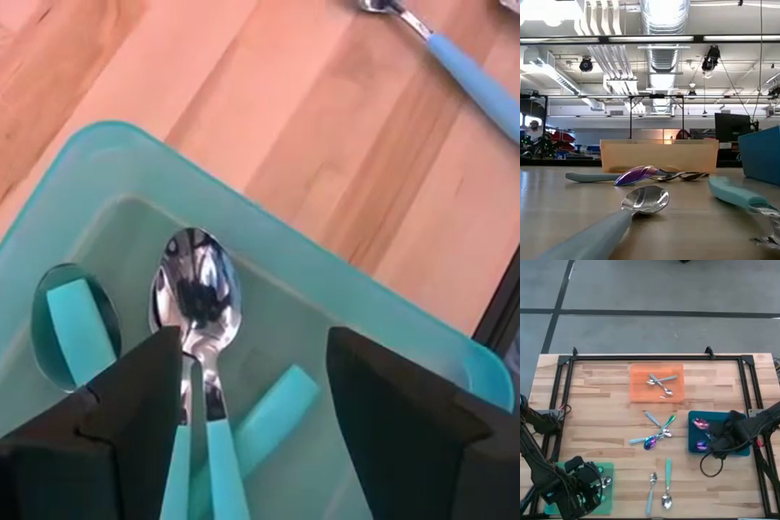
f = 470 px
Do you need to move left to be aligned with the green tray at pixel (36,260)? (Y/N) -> Y
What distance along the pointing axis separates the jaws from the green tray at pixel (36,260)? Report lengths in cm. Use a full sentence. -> The green tray at pixel (36,260) lies ahead of the gripper tips, along the gripper axis, by 10.7 cm.
